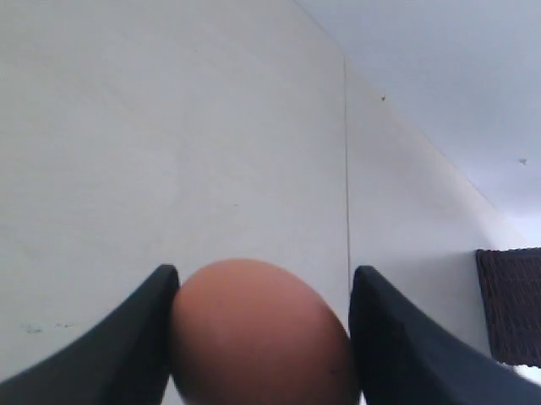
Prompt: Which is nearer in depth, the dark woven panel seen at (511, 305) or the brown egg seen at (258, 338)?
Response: brown egg

